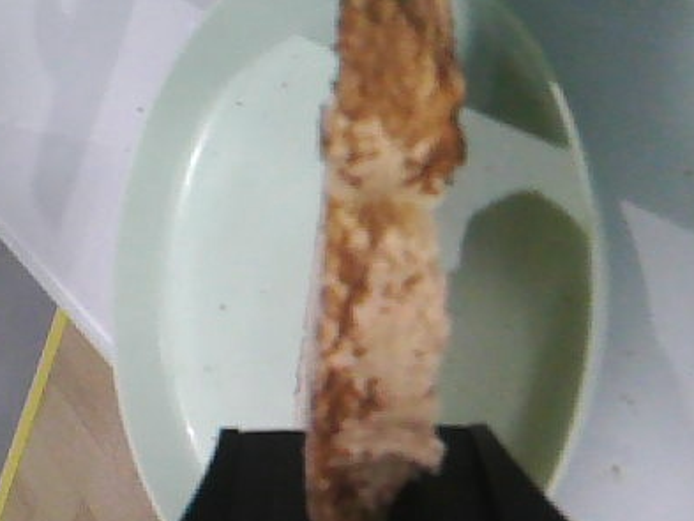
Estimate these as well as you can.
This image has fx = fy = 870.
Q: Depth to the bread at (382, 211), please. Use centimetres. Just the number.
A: 9.6
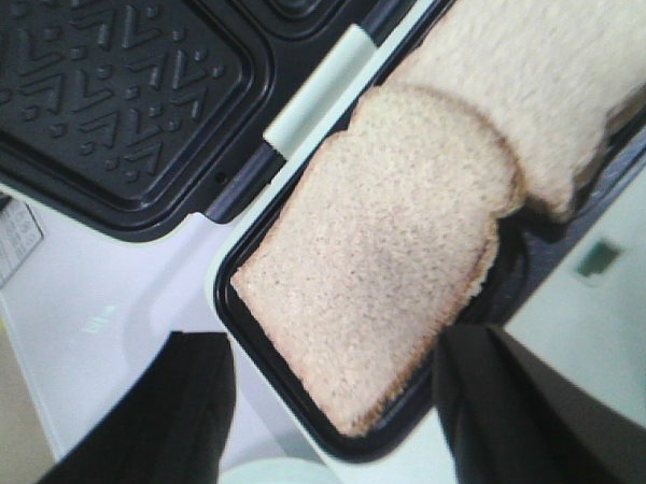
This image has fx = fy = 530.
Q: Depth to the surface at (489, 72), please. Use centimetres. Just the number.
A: 23.4
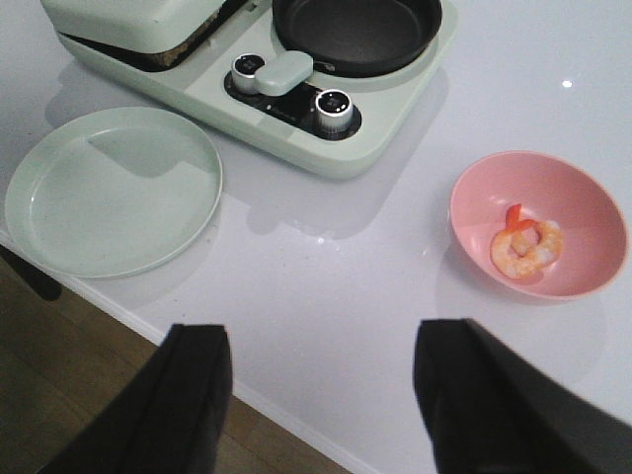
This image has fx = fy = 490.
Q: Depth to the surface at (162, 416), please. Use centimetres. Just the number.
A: 8.1
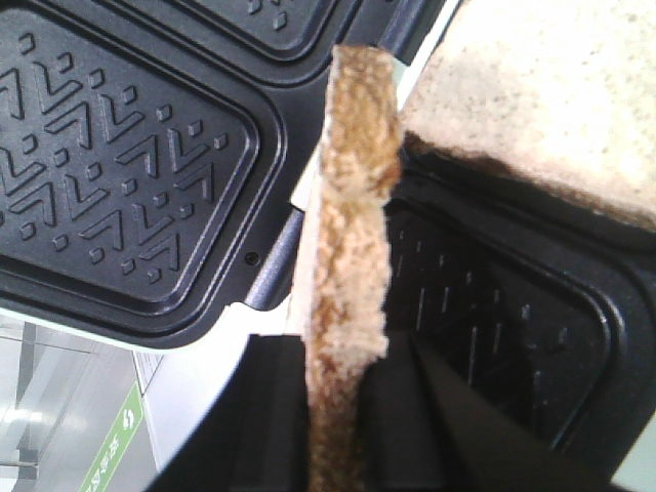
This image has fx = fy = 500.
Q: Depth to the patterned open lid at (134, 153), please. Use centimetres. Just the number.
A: 20.8
